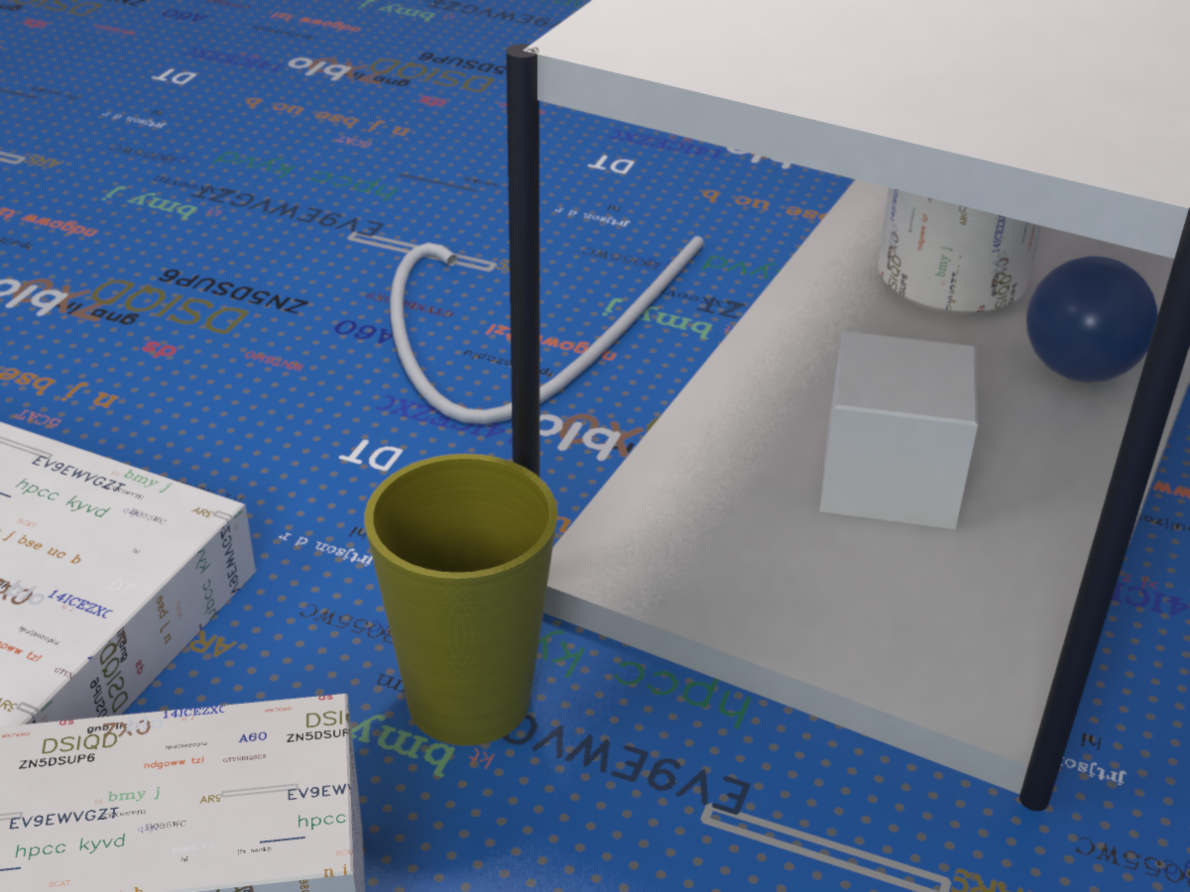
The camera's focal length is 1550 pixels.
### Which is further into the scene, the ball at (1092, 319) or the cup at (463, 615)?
My answer is the ball.

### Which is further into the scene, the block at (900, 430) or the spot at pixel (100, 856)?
My answer is the block at (900, 430).

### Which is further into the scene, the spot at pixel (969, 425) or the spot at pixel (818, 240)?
My answer is the spot at pixel (818, 240).

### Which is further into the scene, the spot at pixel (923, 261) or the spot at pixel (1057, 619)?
My answer is the spot at pixel (923, 261).

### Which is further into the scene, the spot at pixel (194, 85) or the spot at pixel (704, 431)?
My answer is the spot at pixel (194, 85).

